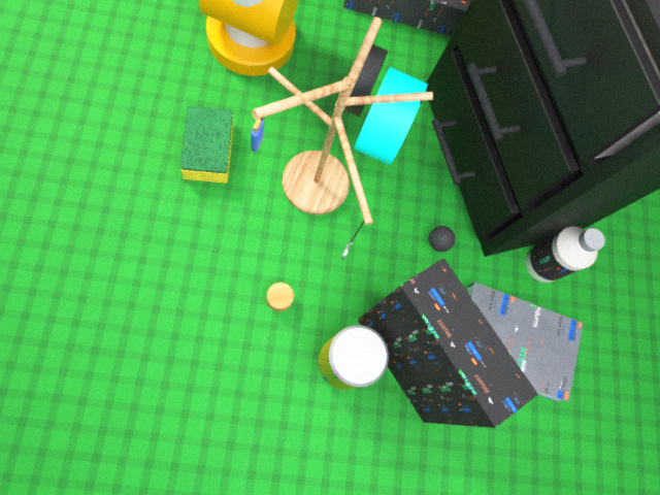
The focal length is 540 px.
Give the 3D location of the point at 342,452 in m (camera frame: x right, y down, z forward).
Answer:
(0.017, 0.275, 0.726)

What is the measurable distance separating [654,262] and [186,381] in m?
0.75

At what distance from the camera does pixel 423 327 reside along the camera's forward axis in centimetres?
56.7

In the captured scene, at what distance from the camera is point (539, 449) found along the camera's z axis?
76.7 centimetres

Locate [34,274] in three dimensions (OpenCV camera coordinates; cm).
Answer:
(-40.0, 3.7, 73.1)

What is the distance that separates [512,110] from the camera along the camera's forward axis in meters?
0.67

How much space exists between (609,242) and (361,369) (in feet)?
1.64

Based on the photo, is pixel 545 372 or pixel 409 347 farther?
pixel 545 372

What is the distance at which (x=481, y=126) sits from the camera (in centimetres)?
74.8

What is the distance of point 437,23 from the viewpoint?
924 millimetres

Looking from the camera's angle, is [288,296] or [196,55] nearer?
[288,296]

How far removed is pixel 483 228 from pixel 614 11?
0.36 metres

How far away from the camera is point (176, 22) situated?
2.871 feet

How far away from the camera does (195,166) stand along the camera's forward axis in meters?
0.77

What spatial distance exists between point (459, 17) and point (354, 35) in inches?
6.98

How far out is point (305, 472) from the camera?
28.00 inches

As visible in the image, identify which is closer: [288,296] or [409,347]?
[409,347]

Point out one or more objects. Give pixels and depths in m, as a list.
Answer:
- box (448, 353): 0.550 m
- sponge (206, 144): 0.778 m
